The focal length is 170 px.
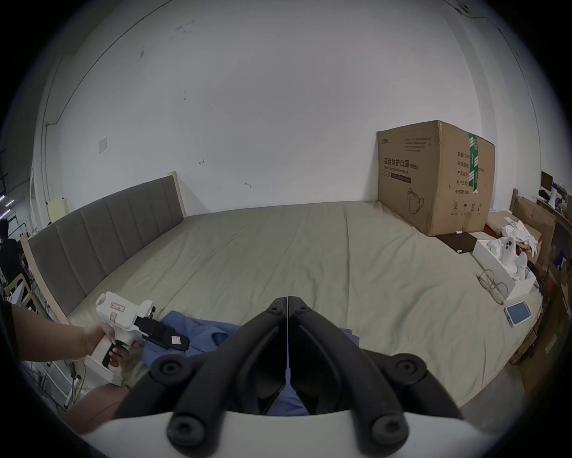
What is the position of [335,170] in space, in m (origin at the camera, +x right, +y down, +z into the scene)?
(0.340, -0.397, 1.073)

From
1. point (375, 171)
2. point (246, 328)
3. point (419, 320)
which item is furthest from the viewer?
point (375, 171)

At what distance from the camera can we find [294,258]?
55.0 centimetres

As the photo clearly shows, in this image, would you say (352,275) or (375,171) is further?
(375,171)

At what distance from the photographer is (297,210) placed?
1.027 meters

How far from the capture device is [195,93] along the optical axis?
33.96 inches

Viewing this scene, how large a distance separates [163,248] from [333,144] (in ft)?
3.888

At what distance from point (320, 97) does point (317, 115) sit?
12.9cm

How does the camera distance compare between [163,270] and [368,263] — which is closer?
[368,263]

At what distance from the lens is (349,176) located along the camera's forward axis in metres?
1.081

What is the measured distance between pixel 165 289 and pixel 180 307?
124mm

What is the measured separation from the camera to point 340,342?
6.0 centimetres

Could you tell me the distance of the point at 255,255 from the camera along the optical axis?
590 mm

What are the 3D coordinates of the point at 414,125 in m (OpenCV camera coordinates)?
(0.600, -0.483, 0.538)

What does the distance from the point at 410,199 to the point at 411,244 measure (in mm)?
303

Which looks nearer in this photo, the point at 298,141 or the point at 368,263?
the point at 368,263

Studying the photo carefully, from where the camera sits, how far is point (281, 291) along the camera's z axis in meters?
0.419

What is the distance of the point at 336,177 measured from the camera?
1.093m

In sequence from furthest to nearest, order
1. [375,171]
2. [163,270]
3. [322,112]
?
[375,171], [322,112], [163,270]

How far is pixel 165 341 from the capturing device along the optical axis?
235 mm

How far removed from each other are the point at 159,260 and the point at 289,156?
0.962 m

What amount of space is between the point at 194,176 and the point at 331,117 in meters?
1.062

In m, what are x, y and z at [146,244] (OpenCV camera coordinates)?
(-0.841, 0.093, 0.790)
